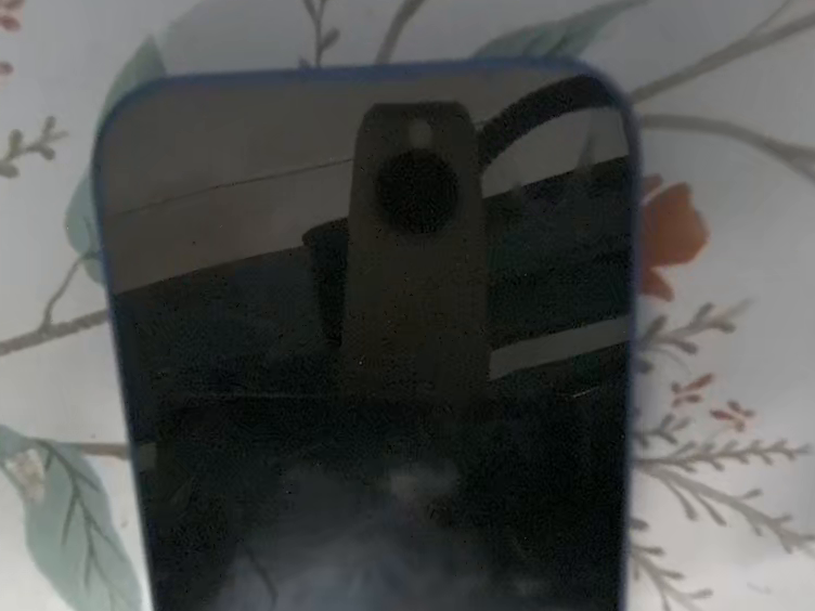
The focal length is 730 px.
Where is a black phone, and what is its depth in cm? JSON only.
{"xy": [369, 236], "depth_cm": 10.3}
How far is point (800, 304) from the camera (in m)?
0.11
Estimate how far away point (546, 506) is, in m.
0.11
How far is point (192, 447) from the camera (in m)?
0.11
